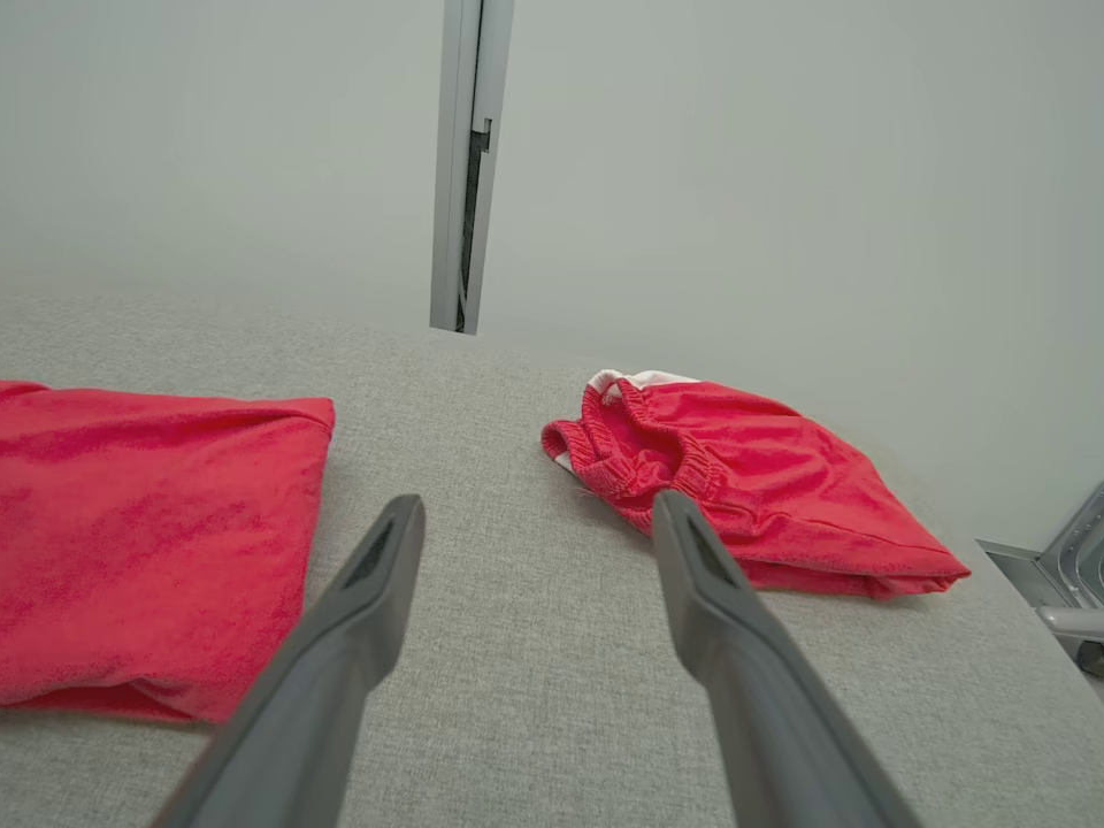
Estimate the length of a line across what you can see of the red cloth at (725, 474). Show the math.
Physical size ≈ 19.7 cm
Edge pixels: (582, 404), (950, 584)
Size in pixels = sqrt((950 - 582)^2 + (584 - 404)^2) = 410 px
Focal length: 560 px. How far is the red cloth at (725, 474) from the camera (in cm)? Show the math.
Depth = focal length * physical size / size in pixels = 560 * 19.7 / 410 = 26.9 cm
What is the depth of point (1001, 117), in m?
0.496
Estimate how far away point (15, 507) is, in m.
0.182
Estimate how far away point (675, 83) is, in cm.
49.3
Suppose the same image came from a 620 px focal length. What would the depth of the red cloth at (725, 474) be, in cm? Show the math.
Depth = focal length * physical size / size in pixels = 620 * 19.7 / 410 = 29.8 cm
